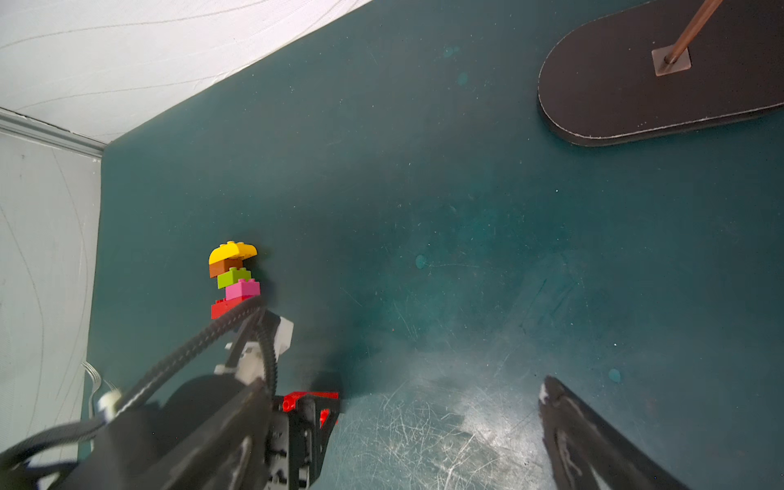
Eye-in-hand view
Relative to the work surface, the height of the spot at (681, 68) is 0.7 inches.
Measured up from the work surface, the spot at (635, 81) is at 0.7 inches.
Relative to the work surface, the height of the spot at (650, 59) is 0.7 inches.
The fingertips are 8.9 inches off the work surface.
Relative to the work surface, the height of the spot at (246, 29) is 2.0 inches.
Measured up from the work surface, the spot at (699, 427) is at 0.0 inches.
